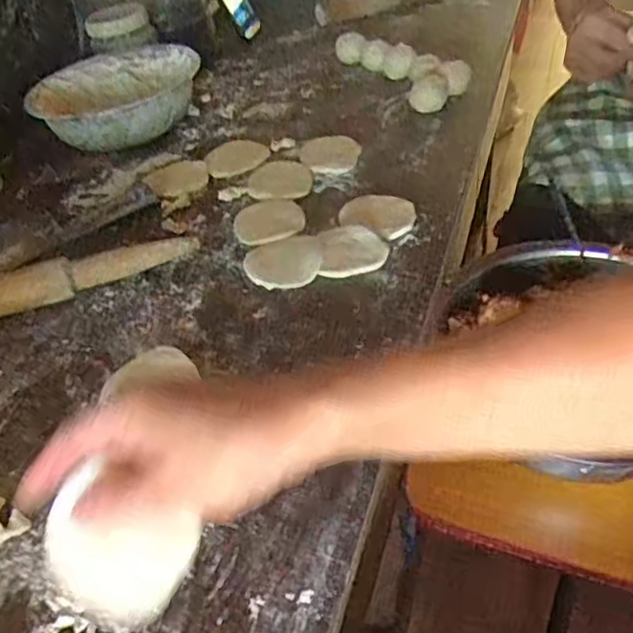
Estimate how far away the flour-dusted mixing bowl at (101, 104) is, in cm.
86.4
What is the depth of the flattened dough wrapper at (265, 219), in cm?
66.4
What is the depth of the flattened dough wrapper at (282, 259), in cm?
61.2
